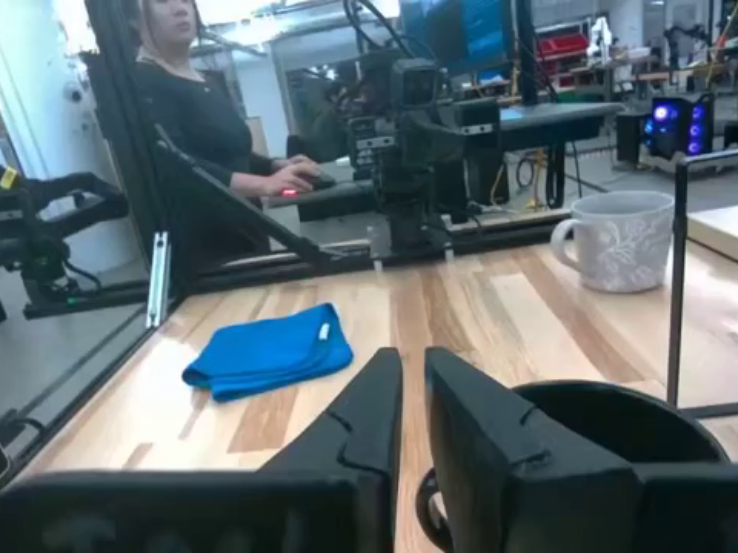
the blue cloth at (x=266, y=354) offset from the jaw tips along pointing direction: 37.2cm
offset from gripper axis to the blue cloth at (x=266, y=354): 11.4cm to the left; 20.4cm down
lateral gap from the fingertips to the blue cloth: 11.4cm to the left
